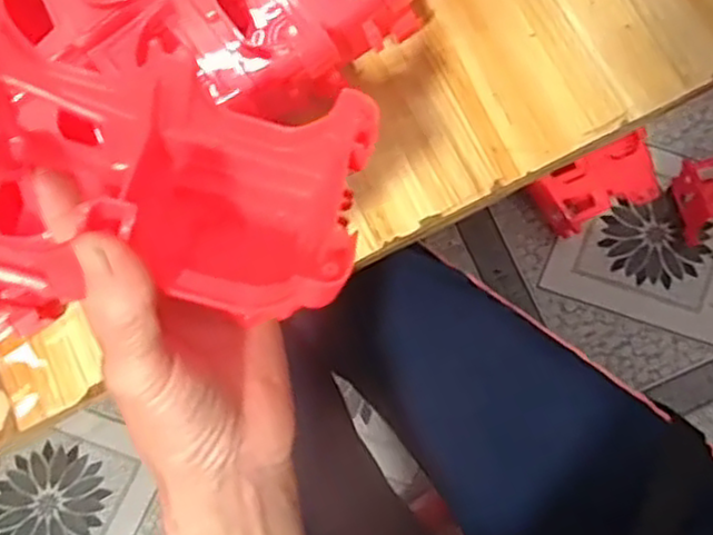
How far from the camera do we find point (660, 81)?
431mm

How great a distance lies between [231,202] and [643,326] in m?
0.759

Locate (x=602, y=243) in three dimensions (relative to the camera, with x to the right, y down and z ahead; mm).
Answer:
(308, -35, 967)

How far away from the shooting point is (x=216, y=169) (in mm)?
300

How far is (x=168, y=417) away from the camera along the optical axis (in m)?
0.263

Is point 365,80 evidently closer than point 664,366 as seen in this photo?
Yes

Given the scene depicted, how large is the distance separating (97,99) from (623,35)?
30.5 centimetres

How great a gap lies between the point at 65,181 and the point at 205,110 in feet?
0.241

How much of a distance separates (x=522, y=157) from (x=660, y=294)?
60.1 cm

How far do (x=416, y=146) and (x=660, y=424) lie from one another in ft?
0.807

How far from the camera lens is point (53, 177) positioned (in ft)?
1.012

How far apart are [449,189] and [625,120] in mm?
107

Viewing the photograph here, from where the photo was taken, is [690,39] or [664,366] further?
[664,366]

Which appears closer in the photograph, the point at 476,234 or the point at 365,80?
the point at 365,80

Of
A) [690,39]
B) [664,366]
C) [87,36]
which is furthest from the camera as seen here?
[664,366]

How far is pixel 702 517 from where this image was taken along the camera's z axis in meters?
0.461

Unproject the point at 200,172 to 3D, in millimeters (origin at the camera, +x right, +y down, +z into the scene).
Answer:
(-62, -39, 301)

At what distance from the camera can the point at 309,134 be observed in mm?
282

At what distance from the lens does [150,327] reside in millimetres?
242

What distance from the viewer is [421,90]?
0.432m

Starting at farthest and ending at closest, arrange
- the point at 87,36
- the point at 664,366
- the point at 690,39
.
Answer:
the point at 664,366 > the point at 690,39 > the point at 87,36

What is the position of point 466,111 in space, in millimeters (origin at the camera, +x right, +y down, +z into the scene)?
(63, -90, 430)

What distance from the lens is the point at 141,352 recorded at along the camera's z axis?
0.811 ft
